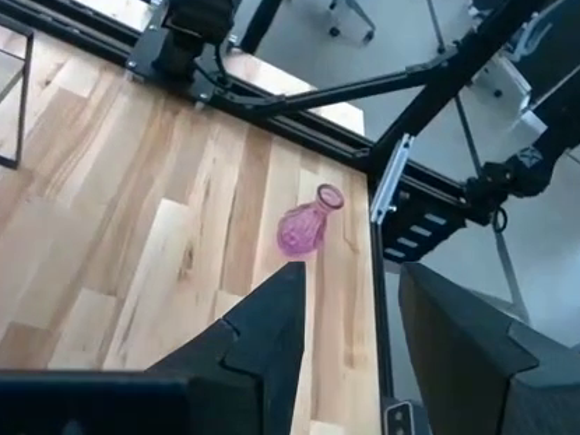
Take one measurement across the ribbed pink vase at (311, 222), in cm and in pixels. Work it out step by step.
Physical size ≈ 4.9 cm
Opposite edges: (296, 207), (323, 234)
Size in the image = sqrt((323 - 296)^2 + (234 - 207)^2) = 38 px
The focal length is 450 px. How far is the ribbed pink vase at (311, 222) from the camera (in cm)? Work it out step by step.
Distance from the camera = focal length * physical size / size in the image = 450 * 4.9 / 38 = 58.0 cm
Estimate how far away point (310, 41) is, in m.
2.887
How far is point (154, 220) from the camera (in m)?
0.538
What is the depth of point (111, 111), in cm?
60.2
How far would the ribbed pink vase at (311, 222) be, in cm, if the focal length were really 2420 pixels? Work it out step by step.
Distance from the camera = focal length * physical size / size in the image = 2420 * 4.9 / 38 = 312.1 cm
